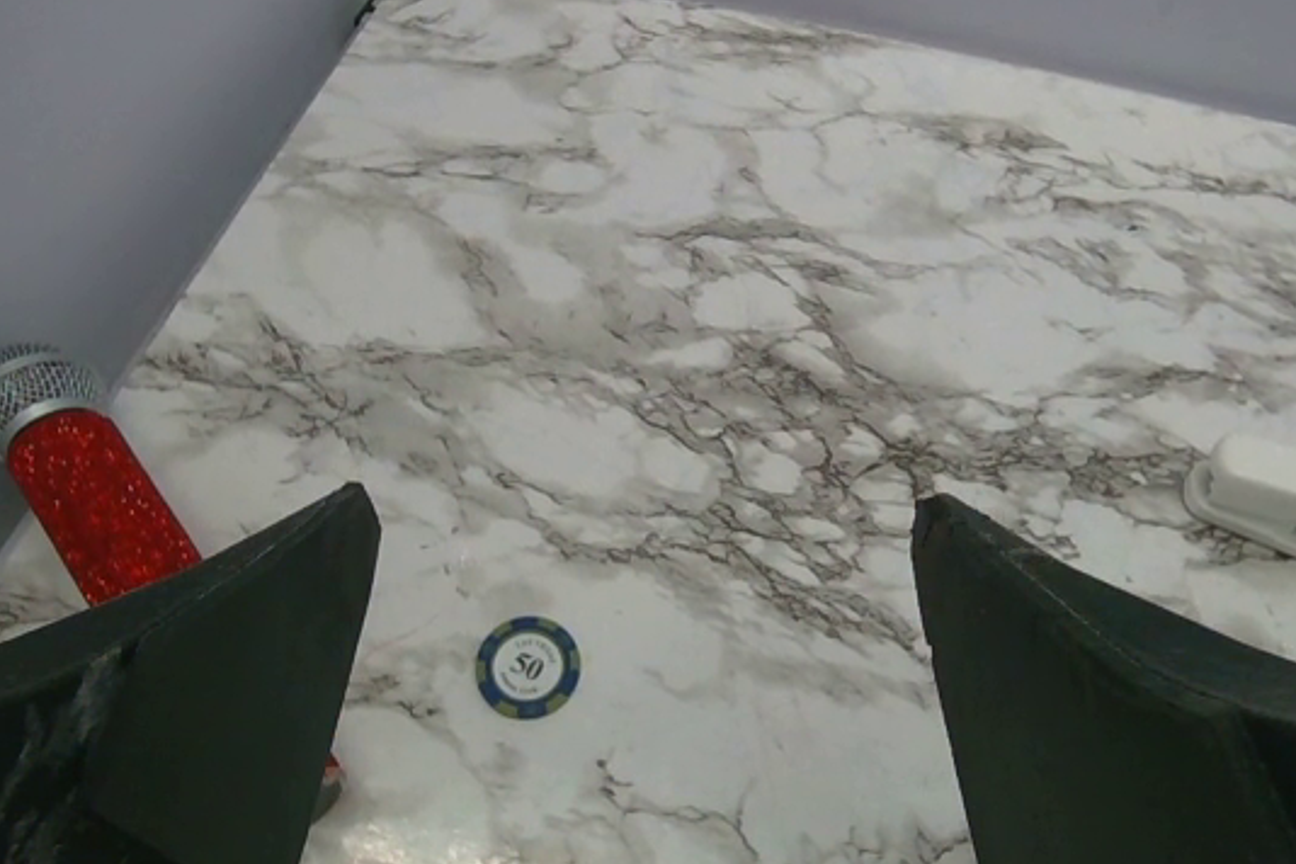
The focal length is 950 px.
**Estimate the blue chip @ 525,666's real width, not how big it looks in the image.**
40 mm

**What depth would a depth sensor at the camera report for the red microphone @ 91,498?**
349 mm

